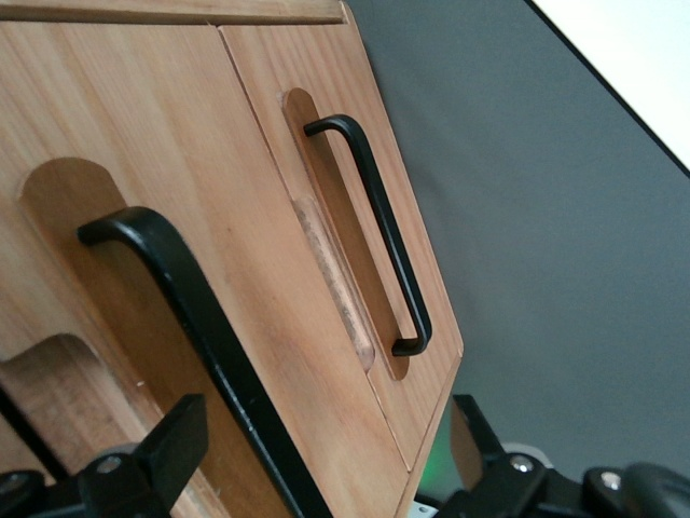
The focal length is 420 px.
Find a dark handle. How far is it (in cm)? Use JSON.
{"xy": [137, 227], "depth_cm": 12.2}
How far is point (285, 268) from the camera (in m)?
0.220
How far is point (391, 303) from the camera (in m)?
0.304
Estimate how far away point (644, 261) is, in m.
0.319
